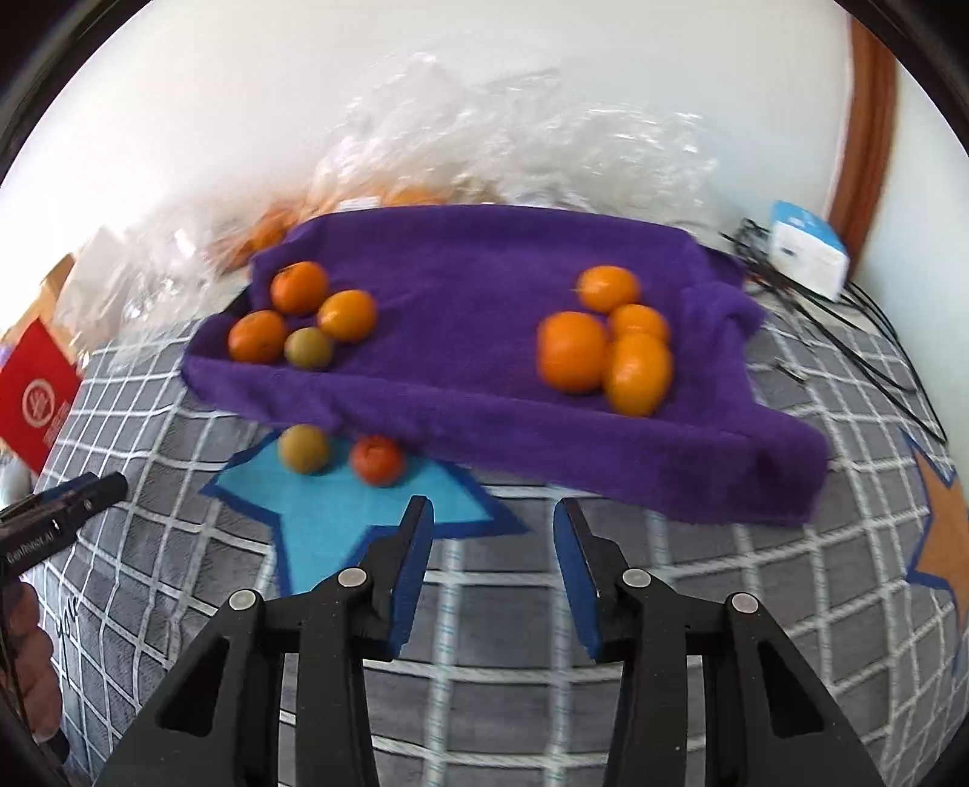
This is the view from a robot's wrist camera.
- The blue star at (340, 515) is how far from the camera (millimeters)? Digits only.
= 155
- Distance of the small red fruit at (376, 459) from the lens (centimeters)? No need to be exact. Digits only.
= 15
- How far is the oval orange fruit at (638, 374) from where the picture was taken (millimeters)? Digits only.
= 159
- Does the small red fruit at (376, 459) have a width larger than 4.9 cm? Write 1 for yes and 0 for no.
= 0
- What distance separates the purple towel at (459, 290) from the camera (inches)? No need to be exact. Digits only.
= 10
